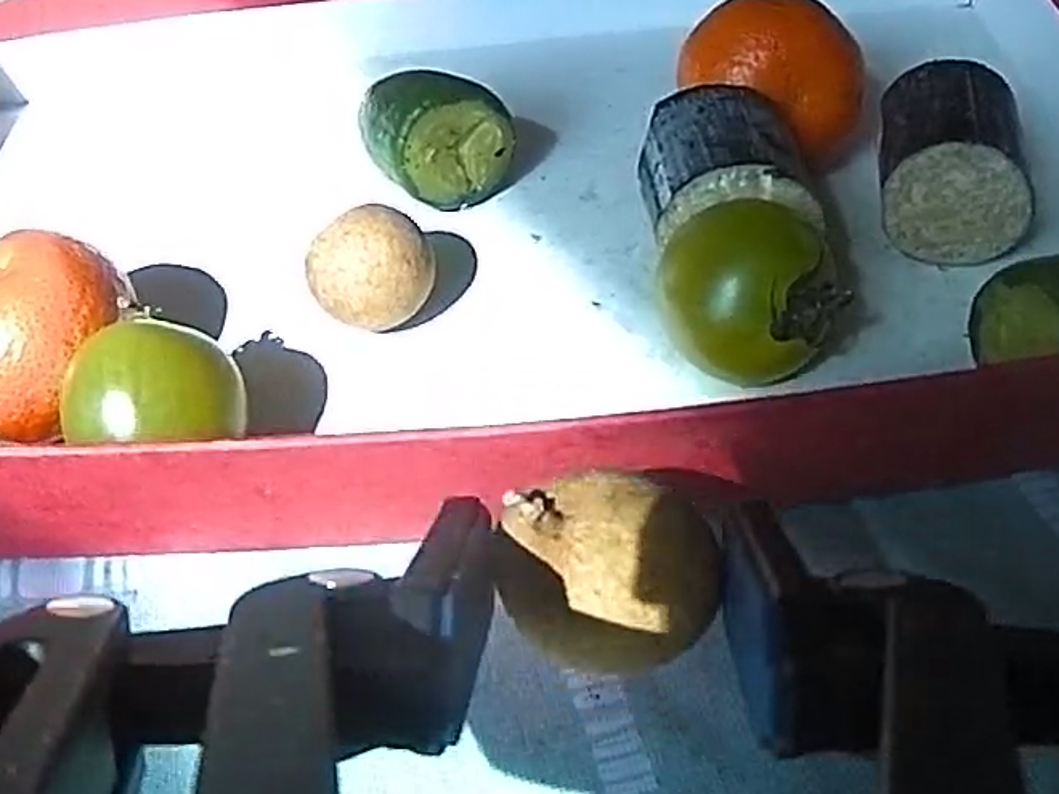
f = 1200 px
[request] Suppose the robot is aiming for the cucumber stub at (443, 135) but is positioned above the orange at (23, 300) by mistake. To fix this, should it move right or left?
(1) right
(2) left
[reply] 1
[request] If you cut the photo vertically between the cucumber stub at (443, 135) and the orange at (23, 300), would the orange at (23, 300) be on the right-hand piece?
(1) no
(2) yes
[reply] 1
